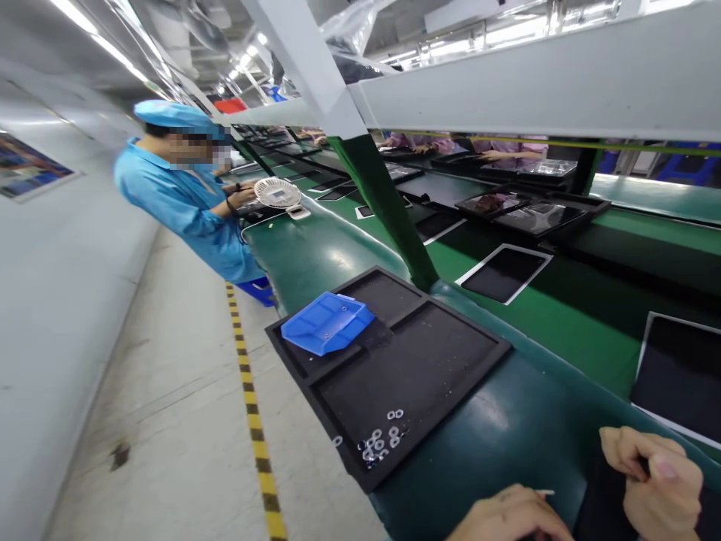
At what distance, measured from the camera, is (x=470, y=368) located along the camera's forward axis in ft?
1.178

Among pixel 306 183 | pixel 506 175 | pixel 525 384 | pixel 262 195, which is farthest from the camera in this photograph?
pixel 306 183

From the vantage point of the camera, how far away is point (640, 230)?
0.375m

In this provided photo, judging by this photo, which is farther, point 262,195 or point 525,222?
point 262,195

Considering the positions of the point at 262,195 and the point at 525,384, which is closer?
the point at 525,384

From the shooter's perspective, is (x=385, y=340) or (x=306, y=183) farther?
(x=306, y=183)

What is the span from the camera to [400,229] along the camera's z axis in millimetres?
418

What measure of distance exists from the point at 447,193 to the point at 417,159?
0.814 meters

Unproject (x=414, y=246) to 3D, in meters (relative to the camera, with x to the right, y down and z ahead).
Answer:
(0.095, -0.062, 0.450)

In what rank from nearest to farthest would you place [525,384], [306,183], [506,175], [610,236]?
[525,384] → [610,236] → [506,175] → [306,183]

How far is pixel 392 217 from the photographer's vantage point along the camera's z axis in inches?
15.38

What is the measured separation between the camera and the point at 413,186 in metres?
1.268

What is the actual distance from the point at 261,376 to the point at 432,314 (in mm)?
1444

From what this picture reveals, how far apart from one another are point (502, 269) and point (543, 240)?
179 millimetres

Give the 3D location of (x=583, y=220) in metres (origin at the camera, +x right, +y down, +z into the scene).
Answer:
(0.612, -0.198, 0.493)

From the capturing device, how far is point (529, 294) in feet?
1.371

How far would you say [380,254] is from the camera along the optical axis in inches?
30.29

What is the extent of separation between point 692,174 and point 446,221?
227.5 cm

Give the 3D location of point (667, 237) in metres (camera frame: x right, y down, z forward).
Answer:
(0.706, -0.108, 0.328)

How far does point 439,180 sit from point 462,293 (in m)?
1.007

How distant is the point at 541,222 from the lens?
52.7 cm

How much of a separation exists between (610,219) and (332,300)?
2.601 feet

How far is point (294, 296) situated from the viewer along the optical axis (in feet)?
2.545
